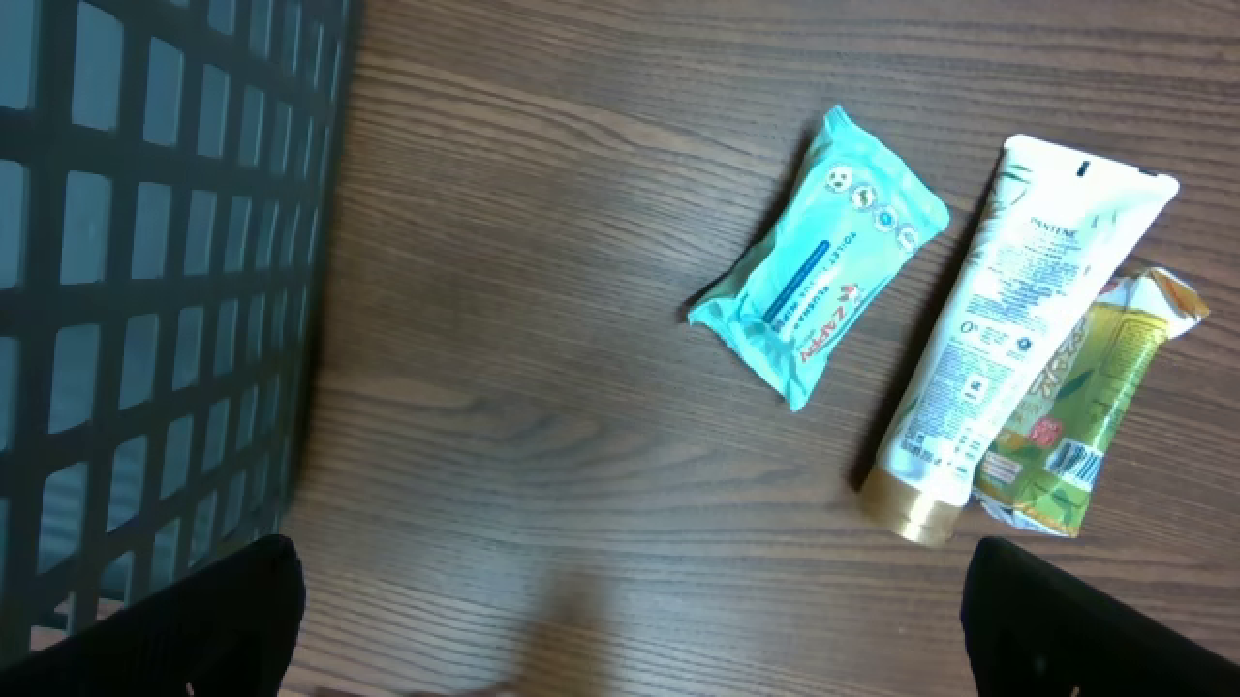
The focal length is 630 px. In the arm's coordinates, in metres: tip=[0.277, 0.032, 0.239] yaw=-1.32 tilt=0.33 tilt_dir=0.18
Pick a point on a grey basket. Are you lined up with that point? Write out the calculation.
Grey basket: pixel (155, 293)
Where the gripper would land: (610, 354)
Gap right in the picture: about -0.132 m
Gap up in the picture: about 0.038 m
Picture right, in the arm's axes = (cos(yaw), sin(yaw)) = (cos(-1.32), sin(-1.32)) = (0.248, -0.969)
Picture up, in the arm's axes = (-sin(yaw), cos(yaw)) = (0.969, 0.248)
Move = gap right * picture right + gap up * picture up = -0.132 * (0.248, -0.969) + 0.038 * (0.969, 0.248) = (0.004, 0.137) m
Target = tip + move = (0.277, 0.032) + (0.004, 0.137) = (0.281, 0.169) m
Distance to move = sqrt(0.004^2 + 0.137^2) = 0.137 m
Lined up (within 0.02 m)? 0.137 >= 0.02, so no
